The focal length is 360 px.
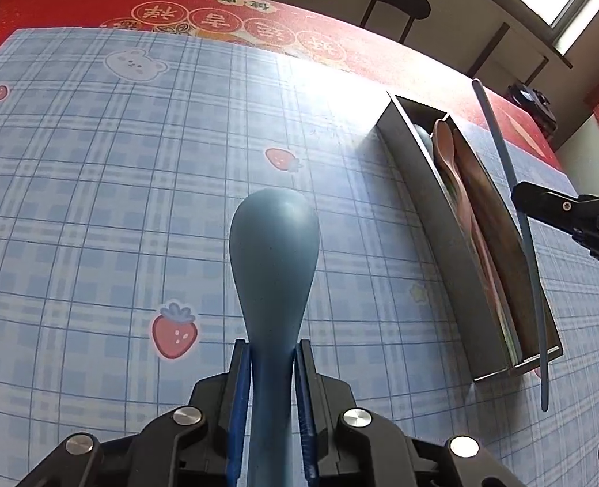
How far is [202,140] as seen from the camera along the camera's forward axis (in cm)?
25.4

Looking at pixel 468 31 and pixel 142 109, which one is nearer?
pixel 142 109

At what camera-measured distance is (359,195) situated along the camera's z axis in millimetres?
285

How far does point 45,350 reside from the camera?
0.141 metres

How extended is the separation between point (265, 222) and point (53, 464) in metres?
0.100

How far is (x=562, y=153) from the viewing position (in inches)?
61.21

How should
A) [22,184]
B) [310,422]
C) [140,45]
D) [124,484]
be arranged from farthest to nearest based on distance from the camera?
[140,45] > [22,184] > [310,422] > [124,484]

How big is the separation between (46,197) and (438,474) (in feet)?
0.787

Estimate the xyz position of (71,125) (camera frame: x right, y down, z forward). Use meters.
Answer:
(-0.169, -0.092, 0.217)

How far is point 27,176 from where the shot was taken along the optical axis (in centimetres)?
18.3

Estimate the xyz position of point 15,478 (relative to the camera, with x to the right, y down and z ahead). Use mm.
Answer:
(-134, 112, 99)

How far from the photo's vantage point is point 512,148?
0.510 meters

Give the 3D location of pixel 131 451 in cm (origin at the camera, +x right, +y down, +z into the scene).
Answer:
(-3.8, 4.7, 6.4)

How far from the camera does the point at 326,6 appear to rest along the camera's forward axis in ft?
3.549

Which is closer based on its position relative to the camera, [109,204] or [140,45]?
[109,204]

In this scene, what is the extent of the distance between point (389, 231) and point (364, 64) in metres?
0.292

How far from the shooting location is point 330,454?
0.227ft

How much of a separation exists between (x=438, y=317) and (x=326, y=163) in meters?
0.152

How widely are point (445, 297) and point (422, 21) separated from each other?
132.7cm

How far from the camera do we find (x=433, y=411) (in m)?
0.206

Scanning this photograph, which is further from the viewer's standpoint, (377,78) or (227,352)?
(377,78)

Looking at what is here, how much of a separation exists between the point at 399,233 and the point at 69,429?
0.262 m

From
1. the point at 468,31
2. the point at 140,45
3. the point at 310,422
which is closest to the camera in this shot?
the point at 310,422
